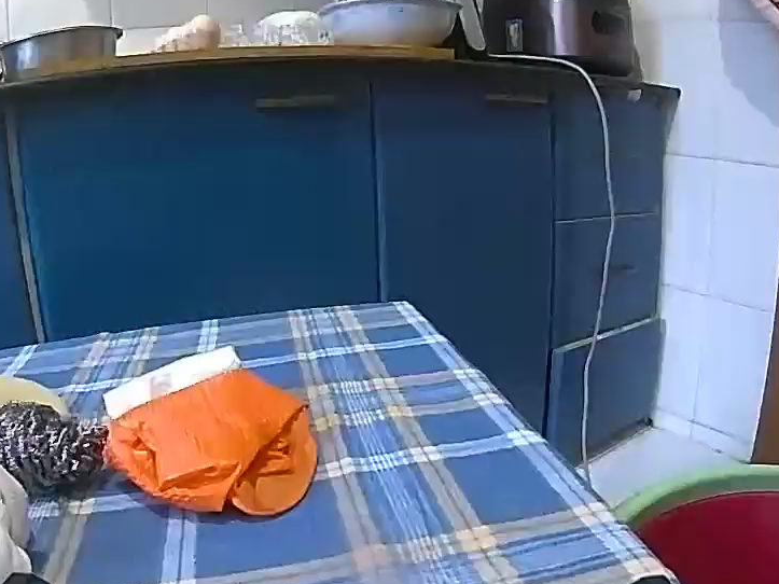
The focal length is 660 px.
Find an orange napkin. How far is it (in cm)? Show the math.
Position in the image: (228, 436)
Endpoints: (107, 432), (316, 446)
Size in pixels = √((316 − 107)² + (446 − 432)²) = 209 px
True size ≈ 9.3 cm
Depth = focal length × true size ÷ size in pixels = 660 × 9.3 ÷ 209 = 29.4 cm
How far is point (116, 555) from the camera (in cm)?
23.3
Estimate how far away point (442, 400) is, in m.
0.342
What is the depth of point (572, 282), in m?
1.169
